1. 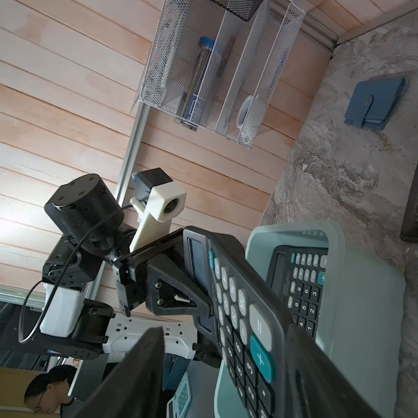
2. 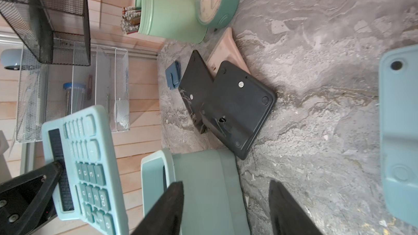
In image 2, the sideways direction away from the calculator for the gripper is right.
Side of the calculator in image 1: right.
